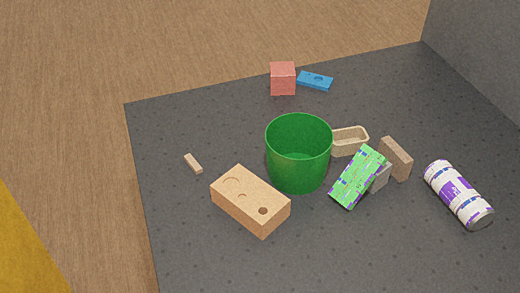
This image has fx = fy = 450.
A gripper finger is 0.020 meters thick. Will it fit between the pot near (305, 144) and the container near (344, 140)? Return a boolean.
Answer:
true
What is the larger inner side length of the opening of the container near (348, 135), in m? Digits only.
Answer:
0.067
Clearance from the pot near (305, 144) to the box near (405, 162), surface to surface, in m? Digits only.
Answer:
0.108
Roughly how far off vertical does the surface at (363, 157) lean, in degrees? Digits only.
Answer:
48
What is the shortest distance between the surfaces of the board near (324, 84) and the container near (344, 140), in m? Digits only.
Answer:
0.161
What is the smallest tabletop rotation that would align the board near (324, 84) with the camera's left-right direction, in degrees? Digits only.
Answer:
24
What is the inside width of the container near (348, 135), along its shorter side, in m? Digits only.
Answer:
0.037
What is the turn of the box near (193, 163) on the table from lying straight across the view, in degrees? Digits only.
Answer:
55
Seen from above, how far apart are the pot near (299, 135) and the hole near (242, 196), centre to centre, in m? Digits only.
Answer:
0.139
